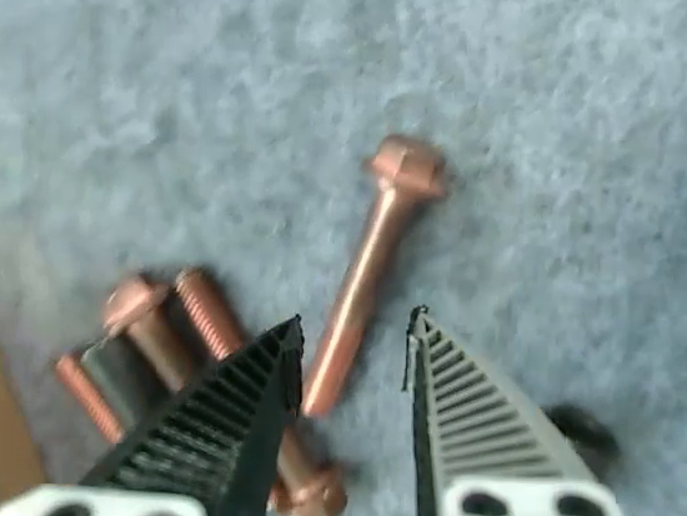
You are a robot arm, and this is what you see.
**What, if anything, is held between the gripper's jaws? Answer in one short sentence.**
Nothing is gripped between the jaws.

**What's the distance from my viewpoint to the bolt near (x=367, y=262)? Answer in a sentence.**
The camera depth at the bolt near (x=367, y=262) is 133 millimetres.

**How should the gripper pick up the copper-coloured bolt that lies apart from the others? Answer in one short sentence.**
Line the jaws up across its shaft and close them firmly on either side.

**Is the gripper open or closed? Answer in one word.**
Open

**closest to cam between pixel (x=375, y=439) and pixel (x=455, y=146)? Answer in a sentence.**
Of the two, pixel (x=375, y=439) and pixel (x=455, y=146), the one nearest the camera is pixel (x=455, y=146).

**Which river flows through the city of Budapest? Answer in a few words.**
The Danube

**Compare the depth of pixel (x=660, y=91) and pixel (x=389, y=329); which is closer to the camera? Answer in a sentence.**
Of the two, pixel (x=660, y=91) and pixel (x=389, y=329), the one nearest the camera is pixel (x=660, y=91).

